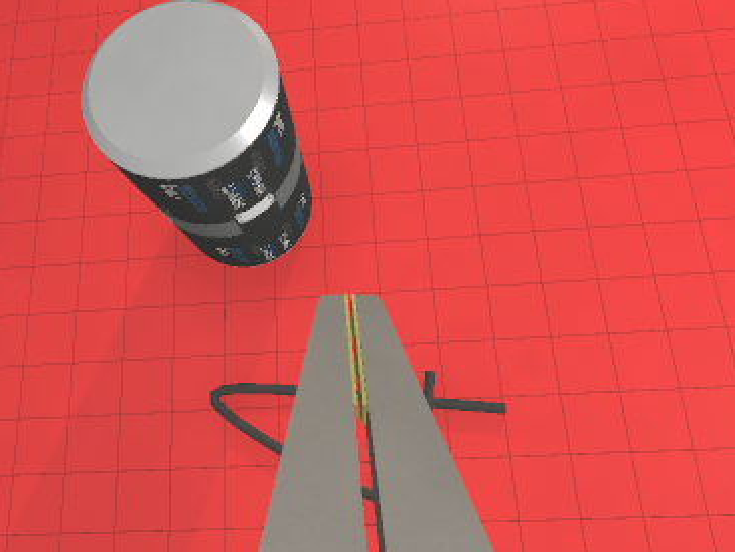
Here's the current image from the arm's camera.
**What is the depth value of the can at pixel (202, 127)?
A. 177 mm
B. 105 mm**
A

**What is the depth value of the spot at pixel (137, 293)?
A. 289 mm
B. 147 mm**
A

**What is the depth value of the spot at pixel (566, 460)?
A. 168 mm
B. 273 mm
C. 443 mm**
B

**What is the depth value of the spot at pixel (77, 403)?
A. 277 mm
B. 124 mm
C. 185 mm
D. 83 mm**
A

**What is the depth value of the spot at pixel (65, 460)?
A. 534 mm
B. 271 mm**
B

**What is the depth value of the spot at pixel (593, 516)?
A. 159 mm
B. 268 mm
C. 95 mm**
B

